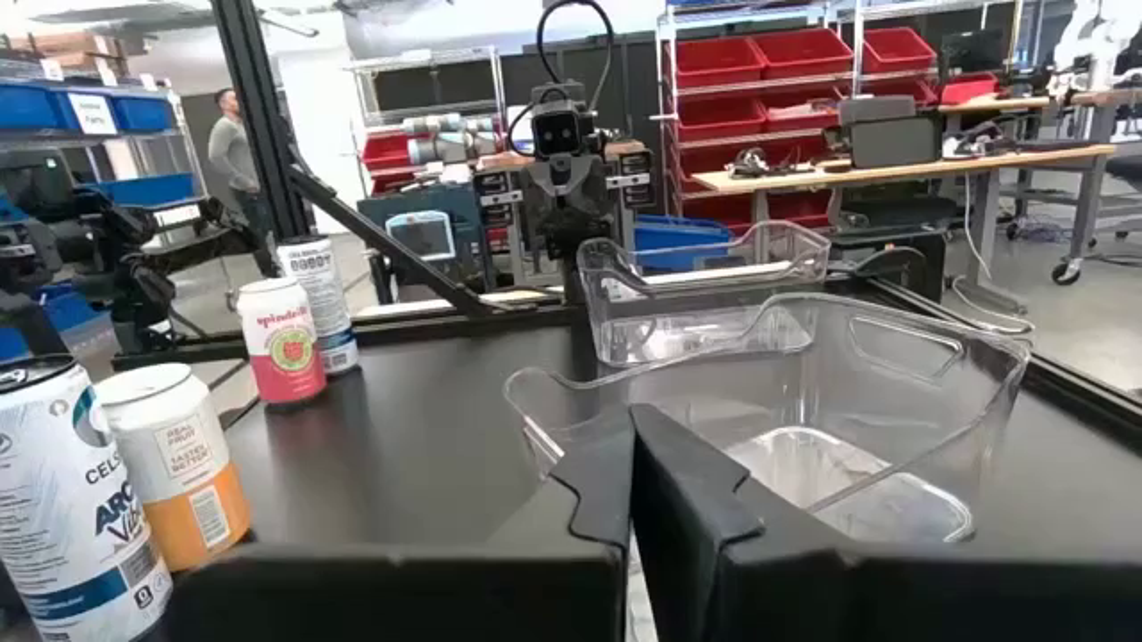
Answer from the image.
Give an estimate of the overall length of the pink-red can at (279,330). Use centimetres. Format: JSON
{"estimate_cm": 12.9}
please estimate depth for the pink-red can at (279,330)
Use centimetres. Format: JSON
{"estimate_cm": 58.1}
